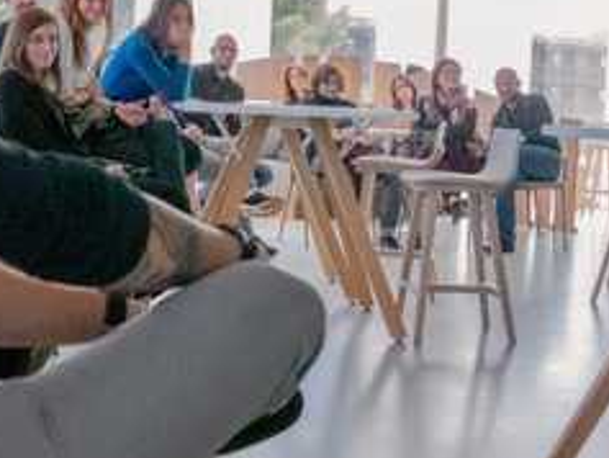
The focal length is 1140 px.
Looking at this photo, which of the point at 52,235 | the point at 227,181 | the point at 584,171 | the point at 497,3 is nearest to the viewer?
the point at 52,235

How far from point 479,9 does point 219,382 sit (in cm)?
1096

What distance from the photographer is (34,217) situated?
34.7 inches

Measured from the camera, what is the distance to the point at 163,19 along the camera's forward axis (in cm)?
483

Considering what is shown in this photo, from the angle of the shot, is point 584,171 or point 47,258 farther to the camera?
point 584,171

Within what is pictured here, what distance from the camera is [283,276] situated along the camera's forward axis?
988mm

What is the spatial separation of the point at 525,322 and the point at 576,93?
7.79 m

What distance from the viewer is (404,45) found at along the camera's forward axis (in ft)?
37.0

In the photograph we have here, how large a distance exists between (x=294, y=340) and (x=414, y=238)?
10.9 ft

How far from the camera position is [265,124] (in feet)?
13.8

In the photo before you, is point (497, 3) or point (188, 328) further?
point (497, 3)

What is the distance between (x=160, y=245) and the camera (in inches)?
38.6

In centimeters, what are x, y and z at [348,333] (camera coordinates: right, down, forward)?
(16, 37, 414)

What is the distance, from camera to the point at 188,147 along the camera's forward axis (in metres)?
5.11

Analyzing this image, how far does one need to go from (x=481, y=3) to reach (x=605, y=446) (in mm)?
9211

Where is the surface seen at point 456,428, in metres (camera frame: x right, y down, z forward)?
(0.38, 0.50, 2.90)

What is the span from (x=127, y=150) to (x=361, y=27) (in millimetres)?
7289

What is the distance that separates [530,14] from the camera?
38.2ft

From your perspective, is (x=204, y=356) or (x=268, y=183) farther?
(x=268, y=183)

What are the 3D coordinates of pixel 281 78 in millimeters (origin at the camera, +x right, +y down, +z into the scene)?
(-199, -1315, 10022)

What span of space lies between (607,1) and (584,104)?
3.69 ft

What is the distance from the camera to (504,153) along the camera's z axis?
14.0ft

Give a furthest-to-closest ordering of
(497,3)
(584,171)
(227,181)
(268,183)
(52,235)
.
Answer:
1. (497,3)
2. (584,171)
3. (268,183)
4. (227,181)
5. (52,235)
